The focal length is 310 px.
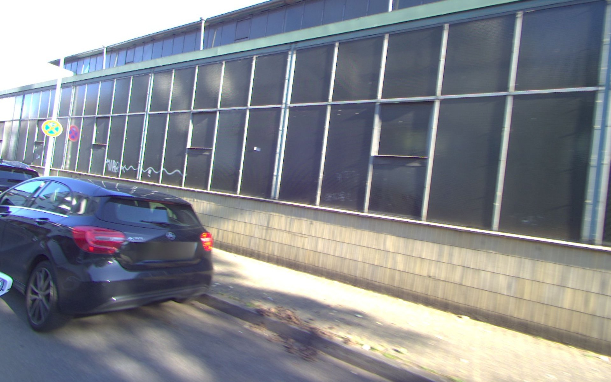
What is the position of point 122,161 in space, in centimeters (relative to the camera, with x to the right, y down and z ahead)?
(-570, -112, 972)

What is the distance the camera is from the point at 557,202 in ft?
13.5

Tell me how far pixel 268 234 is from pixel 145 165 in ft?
16.2

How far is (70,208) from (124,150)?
24.4 ft

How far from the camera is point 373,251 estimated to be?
17.2ft

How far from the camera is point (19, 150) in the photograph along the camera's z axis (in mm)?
14310

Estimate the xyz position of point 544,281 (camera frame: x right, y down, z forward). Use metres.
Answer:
(3.07, 1.03, 4.07)

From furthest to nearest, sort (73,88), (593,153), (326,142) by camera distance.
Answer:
(73,88) → (326,142) → (593,153)

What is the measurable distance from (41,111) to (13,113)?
3.13 meters

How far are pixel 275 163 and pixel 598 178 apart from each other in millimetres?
5096

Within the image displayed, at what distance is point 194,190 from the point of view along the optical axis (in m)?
7.72

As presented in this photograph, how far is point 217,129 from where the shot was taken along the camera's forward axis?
7.58 metres

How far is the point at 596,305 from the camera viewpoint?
3.79 meters

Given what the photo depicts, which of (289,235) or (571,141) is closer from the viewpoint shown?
(571,141)

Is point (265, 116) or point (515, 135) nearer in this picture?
point (515, 135)

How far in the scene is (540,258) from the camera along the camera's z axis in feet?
13.5

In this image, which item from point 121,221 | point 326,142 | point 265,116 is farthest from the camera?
point 265,116

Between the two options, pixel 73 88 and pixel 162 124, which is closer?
pixel 162 124

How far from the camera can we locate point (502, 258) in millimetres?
4302

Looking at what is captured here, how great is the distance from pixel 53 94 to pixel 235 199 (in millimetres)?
11097

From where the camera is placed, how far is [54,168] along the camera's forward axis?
12157 millimetres

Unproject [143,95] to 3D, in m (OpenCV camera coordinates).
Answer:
(-4.89, -3.01, 9.41)

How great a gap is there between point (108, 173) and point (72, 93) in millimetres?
4269
